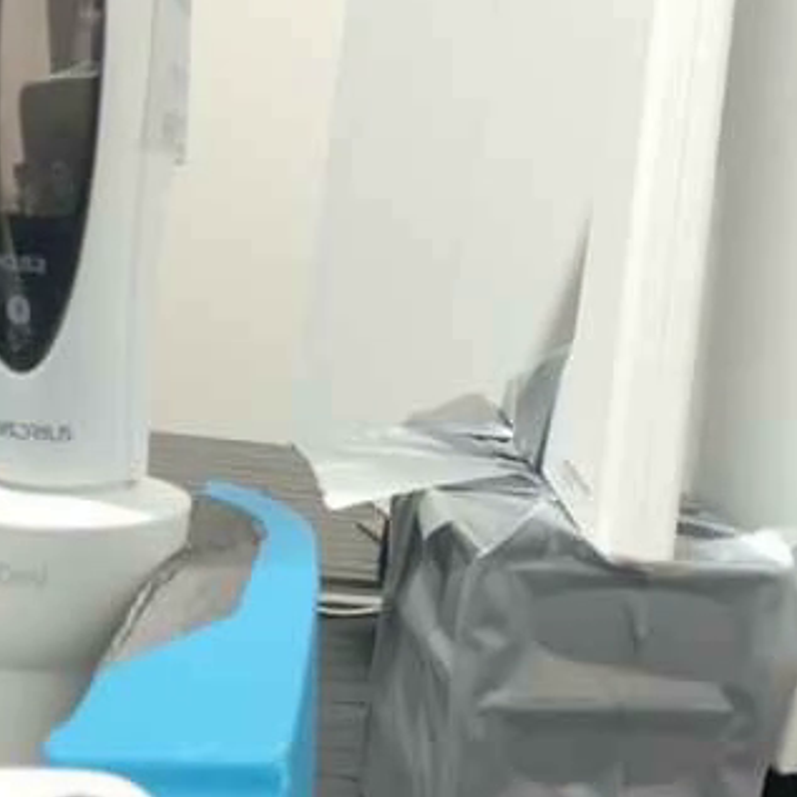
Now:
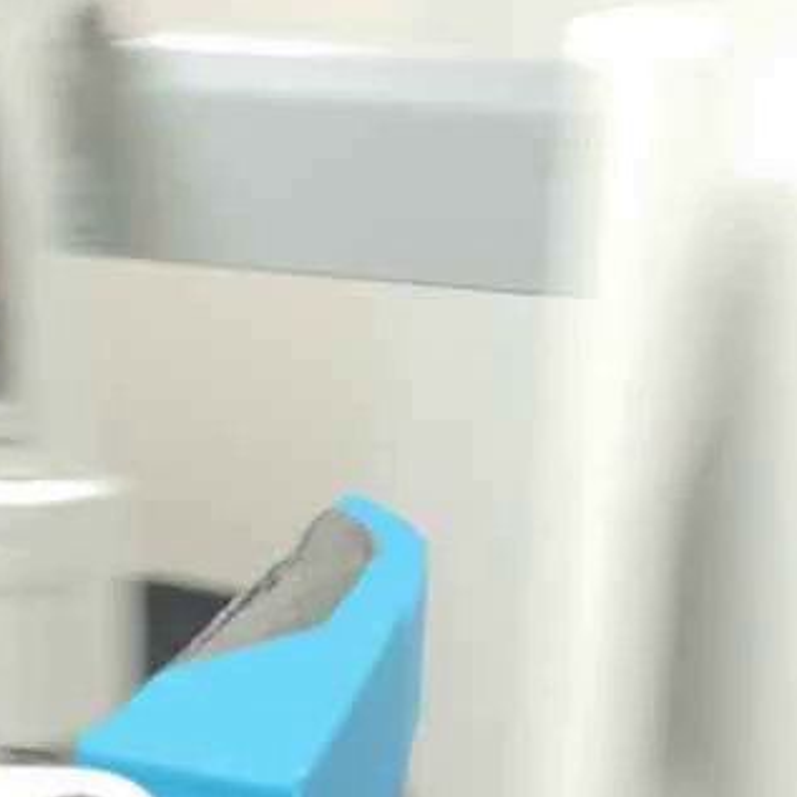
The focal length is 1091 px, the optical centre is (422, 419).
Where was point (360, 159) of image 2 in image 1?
out of view
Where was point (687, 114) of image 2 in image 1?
out of view
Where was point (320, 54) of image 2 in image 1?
out of view
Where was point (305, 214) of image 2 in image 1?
out of view
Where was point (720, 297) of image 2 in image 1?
out of view
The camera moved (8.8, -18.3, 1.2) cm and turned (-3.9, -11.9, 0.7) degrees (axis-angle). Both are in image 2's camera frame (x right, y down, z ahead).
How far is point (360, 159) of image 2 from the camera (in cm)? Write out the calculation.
Match in image 1: out of view, so can't triangulate
Depth by eye: about 23.9 cm
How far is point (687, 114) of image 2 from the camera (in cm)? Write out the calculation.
Match in image 1: out of view, so can't triangulate
Depth by eye: about 23.4 cm
